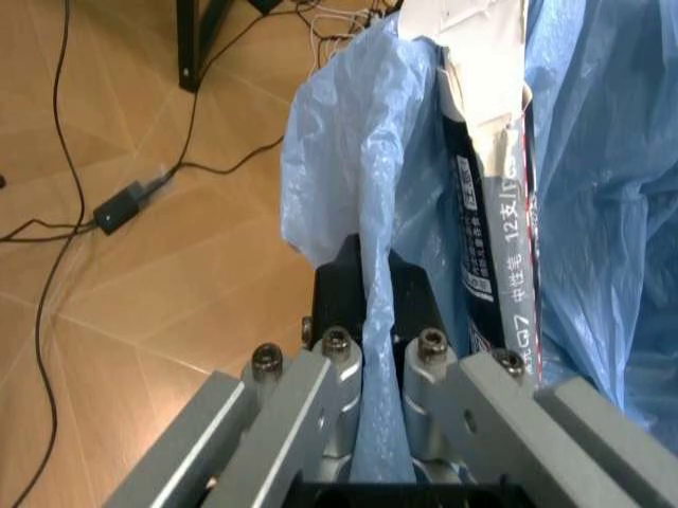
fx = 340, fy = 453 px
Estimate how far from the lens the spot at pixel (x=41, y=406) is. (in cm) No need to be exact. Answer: roughly 70 cm
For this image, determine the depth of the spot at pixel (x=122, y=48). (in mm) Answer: roughly 1107 mm
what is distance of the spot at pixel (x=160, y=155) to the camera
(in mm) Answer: roughly 1003 mm
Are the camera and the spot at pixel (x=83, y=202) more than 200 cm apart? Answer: no
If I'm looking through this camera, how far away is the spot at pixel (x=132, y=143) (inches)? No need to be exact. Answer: roughly 39 in
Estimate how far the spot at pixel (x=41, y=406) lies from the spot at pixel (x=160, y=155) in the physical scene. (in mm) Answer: roughly 556 mm
